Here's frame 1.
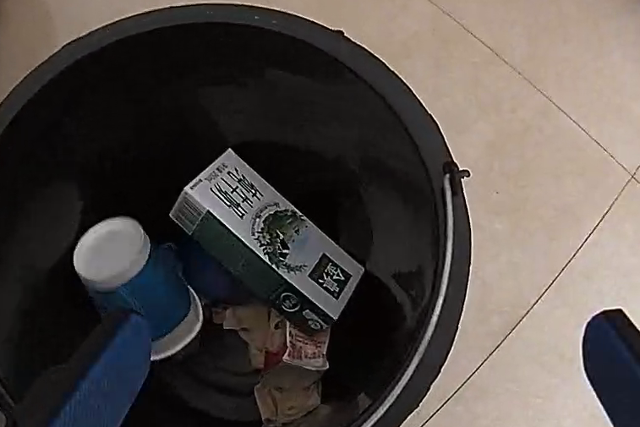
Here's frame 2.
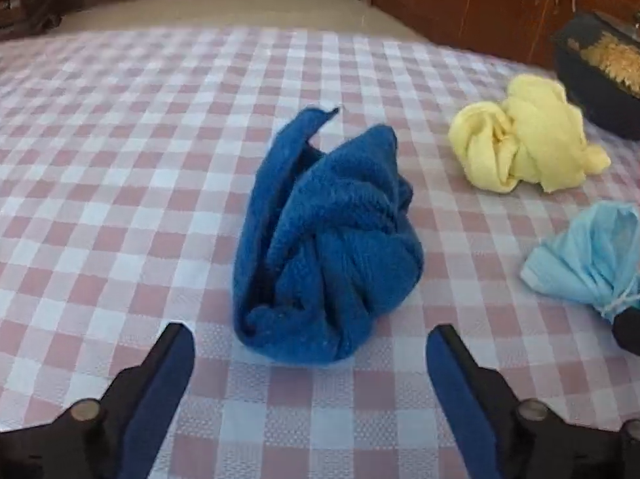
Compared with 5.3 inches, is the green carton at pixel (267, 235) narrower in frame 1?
yep

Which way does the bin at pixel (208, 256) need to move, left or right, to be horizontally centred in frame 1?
right

